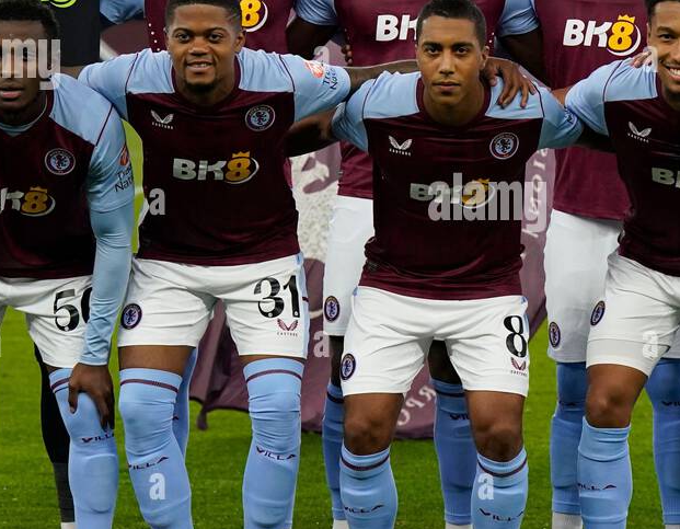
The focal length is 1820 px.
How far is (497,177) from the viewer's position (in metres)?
5.70

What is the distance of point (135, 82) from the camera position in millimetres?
5735

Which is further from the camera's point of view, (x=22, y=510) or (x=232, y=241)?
(x=22, y=510)

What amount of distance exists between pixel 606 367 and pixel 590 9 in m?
1.31

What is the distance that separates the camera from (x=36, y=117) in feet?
18.4

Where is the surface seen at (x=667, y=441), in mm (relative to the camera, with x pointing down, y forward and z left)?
(595, 6028, -1095)

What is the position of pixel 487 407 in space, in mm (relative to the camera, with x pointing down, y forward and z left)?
(443, 5597, -456)

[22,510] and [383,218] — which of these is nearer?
[383,218]

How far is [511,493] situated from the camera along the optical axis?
5.60 meters

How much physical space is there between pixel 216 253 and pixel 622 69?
140 centimetres

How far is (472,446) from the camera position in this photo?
631 centimetres

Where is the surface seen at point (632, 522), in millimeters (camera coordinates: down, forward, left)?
(1014, 7065, -1144)

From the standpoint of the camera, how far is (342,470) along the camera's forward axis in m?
5.75

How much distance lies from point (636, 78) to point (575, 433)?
4.37 feet

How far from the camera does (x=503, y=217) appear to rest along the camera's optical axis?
18.9 feet

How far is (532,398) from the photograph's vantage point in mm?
9555

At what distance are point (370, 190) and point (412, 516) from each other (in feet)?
5.19

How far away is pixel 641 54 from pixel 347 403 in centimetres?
144

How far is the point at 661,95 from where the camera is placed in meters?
5.50

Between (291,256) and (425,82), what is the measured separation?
72cm
